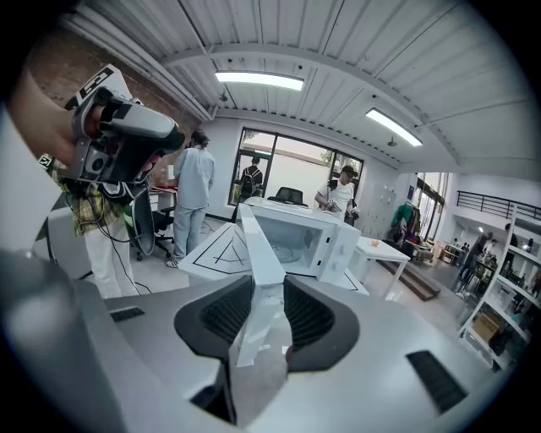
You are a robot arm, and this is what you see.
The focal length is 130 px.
The distance from the camera to the surface at (329, 101) minus the distance to the surface at (288, 202) comes out to 0.24 metres.
The estimated depth of the surface at (205, 103) from the camera is 2.49 metres.
The 3D distance between the surface at (356, 108) and the surface at (288, 202) comes to 2.27 metres.
Of the pair the surface at (356, 108) and the surface at (386, 238), the one farther out is the surface at (386, 238).
The depth of the surface at (237, 140) is 3.12 metres.
From the look of it, the surface at (155, 276) is 1.10 metres from the camera.
